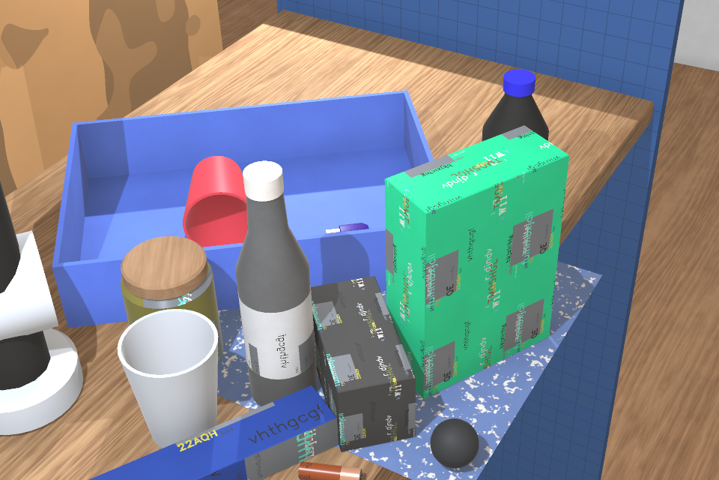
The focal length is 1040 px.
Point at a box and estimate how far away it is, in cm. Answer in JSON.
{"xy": [362, 364], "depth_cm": 84.7}
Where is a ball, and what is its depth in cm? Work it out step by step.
Pixel: (454, 443)
Endpoints: (454, 418), (454, 467)
Apparent span = 467 - 418 = 49 px
True span ≈ 3.8 cm
Depth = focal length * true span / apparent span = 1040 * 3.8 / 49 = 80.7 cm
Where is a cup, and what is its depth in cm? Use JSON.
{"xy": [216, 210], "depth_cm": 112.1}
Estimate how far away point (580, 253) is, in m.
1.501
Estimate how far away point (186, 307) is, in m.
0.880
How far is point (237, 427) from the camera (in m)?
0.846
